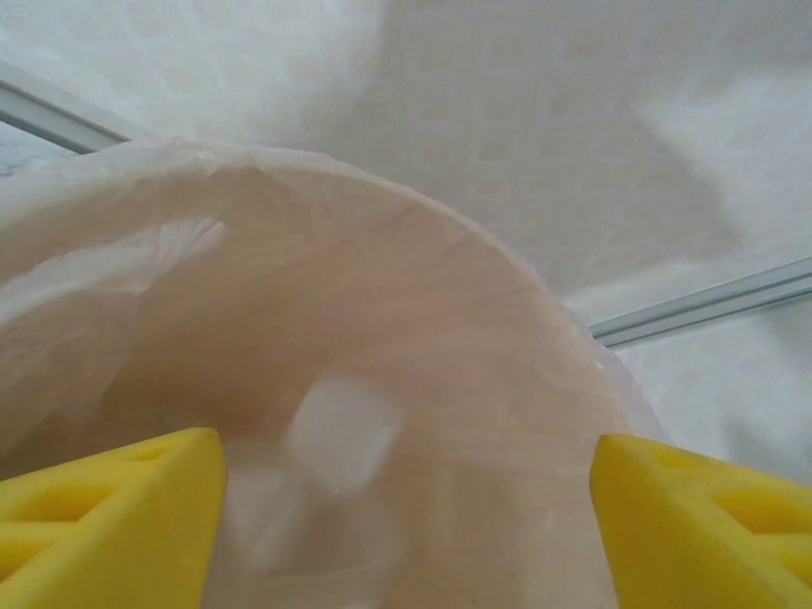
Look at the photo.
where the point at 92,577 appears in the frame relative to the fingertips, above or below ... below
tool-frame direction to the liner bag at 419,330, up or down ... down
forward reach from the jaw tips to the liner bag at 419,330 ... 12.1 cm
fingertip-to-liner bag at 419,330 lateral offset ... right: 0.4 cm
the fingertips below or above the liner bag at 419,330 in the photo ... below
